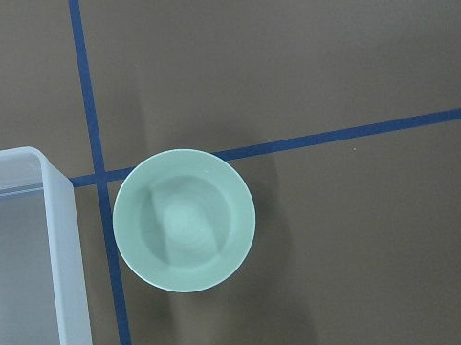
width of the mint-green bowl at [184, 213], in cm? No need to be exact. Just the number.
12
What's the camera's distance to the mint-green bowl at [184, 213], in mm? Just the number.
414
